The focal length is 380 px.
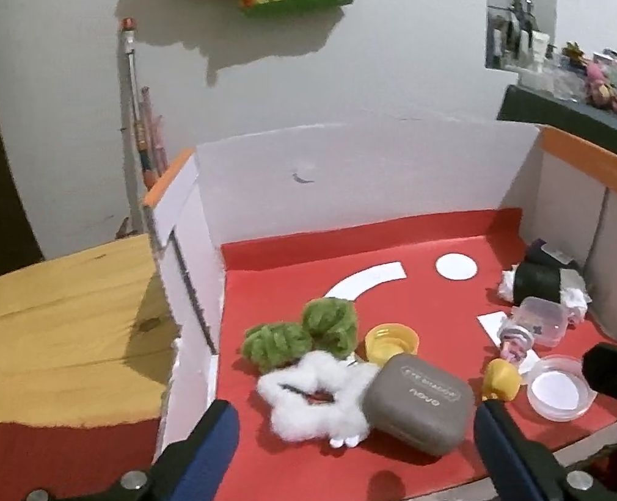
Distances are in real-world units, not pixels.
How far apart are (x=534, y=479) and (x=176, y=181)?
20.7cm

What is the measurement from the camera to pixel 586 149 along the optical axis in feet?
0.69

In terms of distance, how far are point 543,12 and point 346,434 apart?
4.873 ft

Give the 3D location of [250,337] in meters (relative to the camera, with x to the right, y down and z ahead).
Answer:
(-0.033, 0.048, 0.204)

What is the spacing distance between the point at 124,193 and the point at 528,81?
1474 mm

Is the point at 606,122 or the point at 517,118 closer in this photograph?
the point at 606,122

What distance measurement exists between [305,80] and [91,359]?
42.16 inches

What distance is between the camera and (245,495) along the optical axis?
14.1 centimetres

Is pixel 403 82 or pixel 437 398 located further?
pixel 403 82

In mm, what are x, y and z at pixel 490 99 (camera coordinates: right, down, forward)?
(626, -567, 1157)

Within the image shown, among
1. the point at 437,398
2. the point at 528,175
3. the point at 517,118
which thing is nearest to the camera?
the point at 437,398

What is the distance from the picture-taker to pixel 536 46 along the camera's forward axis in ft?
3.24

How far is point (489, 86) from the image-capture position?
1129 millimetres

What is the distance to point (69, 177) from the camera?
1172 mm

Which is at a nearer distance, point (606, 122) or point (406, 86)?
point (606, 122)

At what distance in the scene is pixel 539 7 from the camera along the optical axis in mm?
943

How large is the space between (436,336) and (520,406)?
0.07 metres

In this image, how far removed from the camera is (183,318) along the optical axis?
0.19m

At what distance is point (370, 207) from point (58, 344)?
0.29m

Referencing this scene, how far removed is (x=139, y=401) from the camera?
20.7 cm

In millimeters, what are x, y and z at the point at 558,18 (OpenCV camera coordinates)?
(843, -898, 941)

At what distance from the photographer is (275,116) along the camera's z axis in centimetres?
116.0

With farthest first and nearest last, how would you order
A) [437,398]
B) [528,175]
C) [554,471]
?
[528,175]
[437,398]
[554,471]
